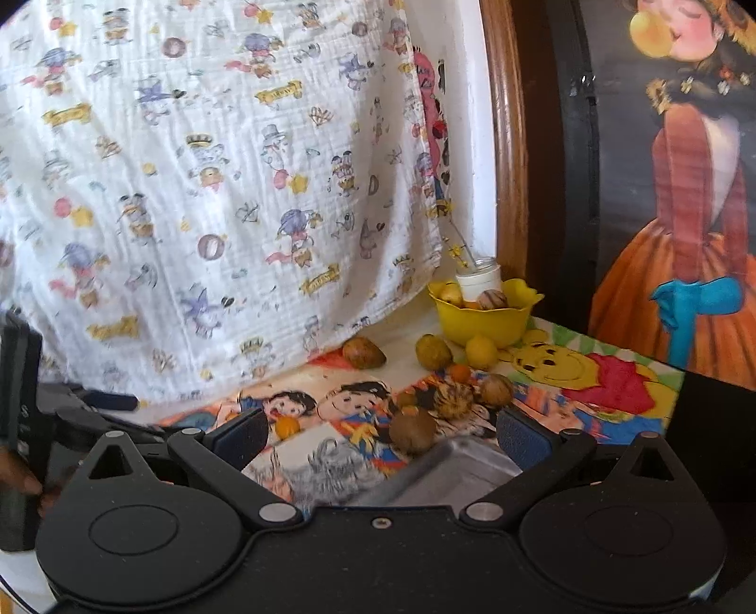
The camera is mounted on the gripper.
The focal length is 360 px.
Operator: The orange dress vs the grey metal tray, which is nearer the lens?
Robot: The grey metal tray, by the look of it.
Operator: Would you say the brown fruit seen at (x=360, y=353) is wider than 2 in? (yes/no)
Robot: Yes
Operator: What's the distance to the yellow bowl from the camera position in inches?
Robot: About 23 in from the camera.
Operator: Along the viewing direction, how far away is the brown fruit seen at (x=360, y=353) in inches?
Robot: The brown fruit seen at (x=360, y=353) sits about 23 in away.
